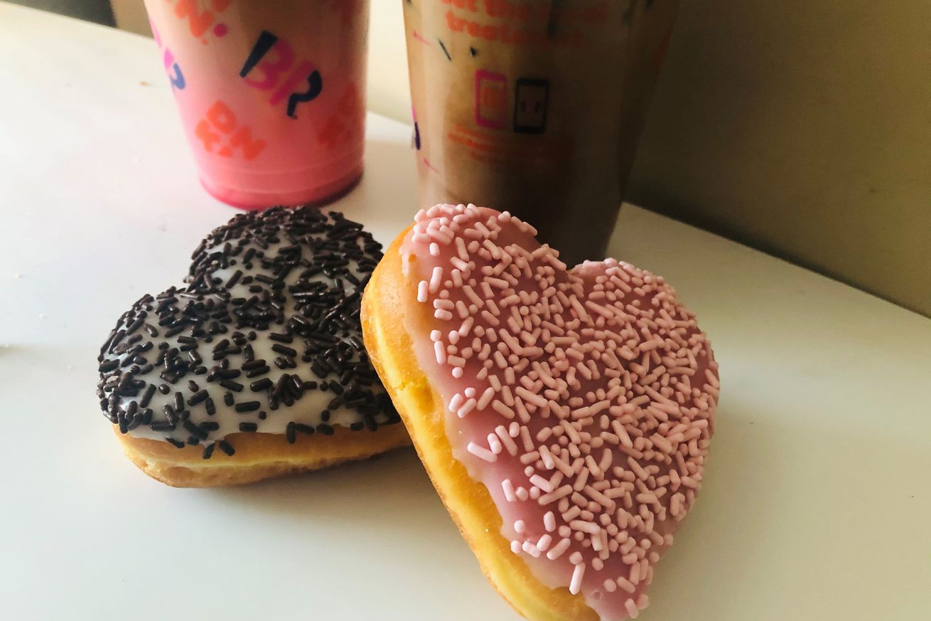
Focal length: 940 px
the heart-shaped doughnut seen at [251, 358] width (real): 3.4 inches
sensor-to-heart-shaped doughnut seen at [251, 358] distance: 9.6 inches
